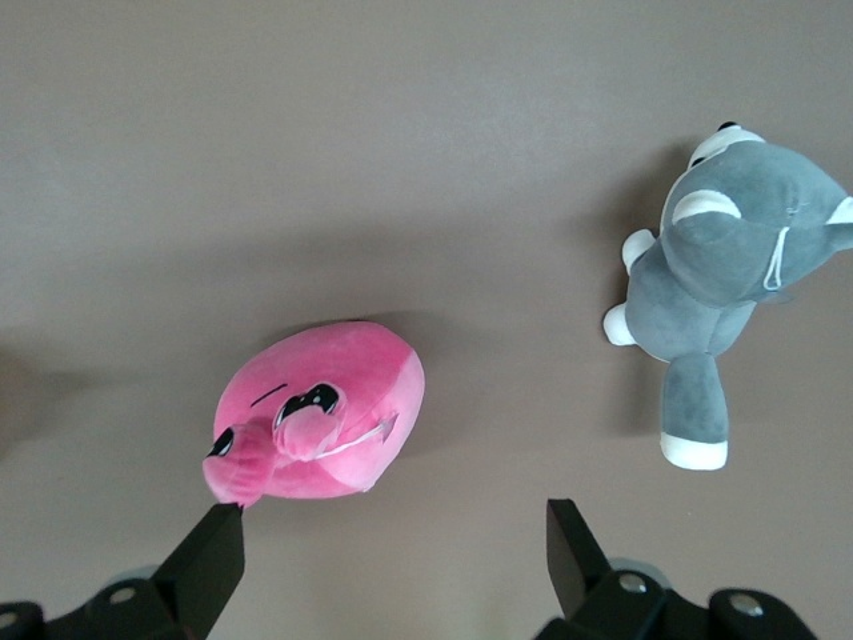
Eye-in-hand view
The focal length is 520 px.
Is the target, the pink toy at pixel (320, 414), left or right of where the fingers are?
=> Left.
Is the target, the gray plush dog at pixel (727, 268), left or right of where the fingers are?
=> Right.
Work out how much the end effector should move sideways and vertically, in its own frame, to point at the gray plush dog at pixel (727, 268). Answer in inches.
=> Right: 9 inches and up: 3 inches.
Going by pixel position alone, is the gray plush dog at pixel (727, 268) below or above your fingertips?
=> Above.
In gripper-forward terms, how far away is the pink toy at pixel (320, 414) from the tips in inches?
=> 7 inches.
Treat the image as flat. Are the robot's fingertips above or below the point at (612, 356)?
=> Below.
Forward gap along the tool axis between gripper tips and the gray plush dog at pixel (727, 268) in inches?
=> 8 inches.
